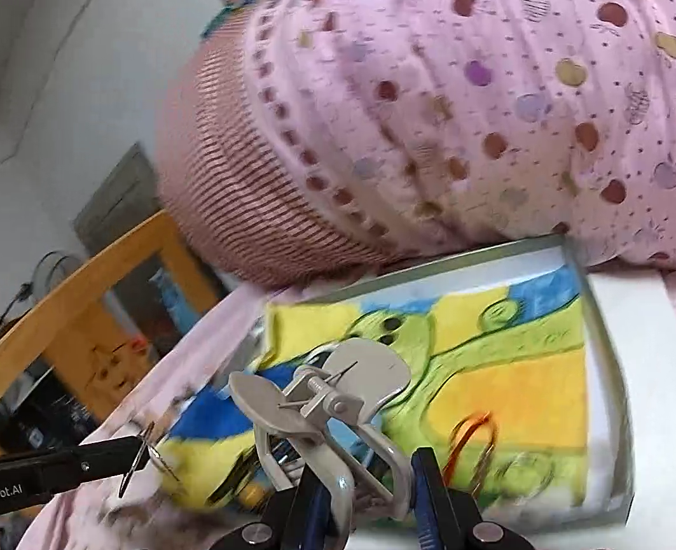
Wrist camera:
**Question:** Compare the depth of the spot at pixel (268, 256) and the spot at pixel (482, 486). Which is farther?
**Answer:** The spot at pixel (268, 256)

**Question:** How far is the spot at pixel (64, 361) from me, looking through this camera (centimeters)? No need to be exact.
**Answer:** About 44 cm

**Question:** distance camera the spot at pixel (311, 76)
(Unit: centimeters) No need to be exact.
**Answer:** About 30 cm

